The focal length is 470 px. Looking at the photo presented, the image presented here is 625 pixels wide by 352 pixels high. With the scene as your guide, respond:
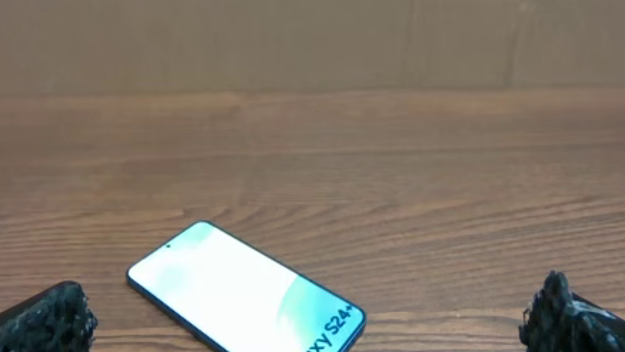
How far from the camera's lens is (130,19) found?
561 millimetres

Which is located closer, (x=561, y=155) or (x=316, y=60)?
(x=561, y=155)

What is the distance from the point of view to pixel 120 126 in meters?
0.53

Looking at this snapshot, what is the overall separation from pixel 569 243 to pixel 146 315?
1.046 feet

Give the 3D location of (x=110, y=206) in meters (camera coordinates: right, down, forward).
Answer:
(-0.174, 0.026, 0.405)

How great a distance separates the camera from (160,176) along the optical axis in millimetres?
446

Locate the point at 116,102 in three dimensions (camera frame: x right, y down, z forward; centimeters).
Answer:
(-25.0, -9.5, 58.9)

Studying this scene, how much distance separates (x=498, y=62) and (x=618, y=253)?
33.6 centimetres

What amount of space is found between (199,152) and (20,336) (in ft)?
1.36

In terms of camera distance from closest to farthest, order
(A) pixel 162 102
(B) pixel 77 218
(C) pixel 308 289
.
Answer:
(C) pixel 308 289
(B) pixel 77 218
(A) pixel 162 102

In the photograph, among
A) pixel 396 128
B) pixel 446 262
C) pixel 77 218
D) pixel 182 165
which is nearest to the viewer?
pixel 446 262

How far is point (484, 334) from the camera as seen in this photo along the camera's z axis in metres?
0.30

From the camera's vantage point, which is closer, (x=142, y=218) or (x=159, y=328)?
(x=159, y=328)

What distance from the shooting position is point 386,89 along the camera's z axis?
2.045ft

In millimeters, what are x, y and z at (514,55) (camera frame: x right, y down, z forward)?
(272, -163, 613)

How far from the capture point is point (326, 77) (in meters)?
0.61

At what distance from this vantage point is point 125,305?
0.32 m

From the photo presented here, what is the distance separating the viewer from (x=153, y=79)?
0.60 meters

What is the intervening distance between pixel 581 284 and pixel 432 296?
0.358ft

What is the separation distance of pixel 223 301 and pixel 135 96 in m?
0.39

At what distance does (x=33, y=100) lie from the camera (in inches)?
23.36

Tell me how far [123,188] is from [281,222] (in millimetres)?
156

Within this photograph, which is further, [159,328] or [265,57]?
[265,57]
